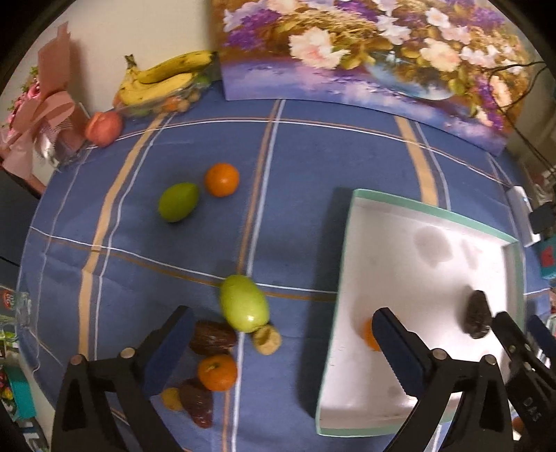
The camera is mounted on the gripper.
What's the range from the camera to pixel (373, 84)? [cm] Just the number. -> 24.3
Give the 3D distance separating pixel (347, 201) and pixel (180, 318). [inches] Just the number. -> 7.8
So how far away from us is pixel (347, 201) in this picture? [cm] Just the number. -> 22.2
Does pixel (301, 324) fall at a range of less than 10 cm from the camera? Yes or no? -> no
